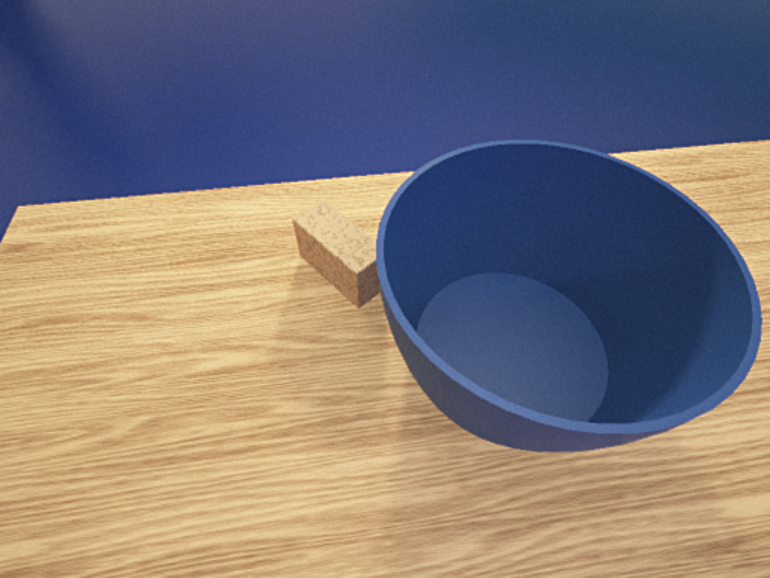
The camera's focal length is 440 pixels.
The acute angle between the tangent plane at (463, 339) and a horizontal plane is 0°.
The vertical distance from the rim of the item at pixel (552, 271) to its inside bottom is 3.7 in.
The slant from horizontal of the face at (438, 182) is 84°.
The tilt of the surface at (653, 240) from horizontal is 80°.
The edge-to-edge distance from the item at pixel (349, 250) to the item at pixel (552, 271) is 0.6 in.
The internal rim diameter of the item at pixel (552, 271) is 6.6 in.
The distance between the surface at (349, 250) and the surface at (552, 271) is 5.7 in.
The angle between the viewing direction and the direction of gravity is 36°.
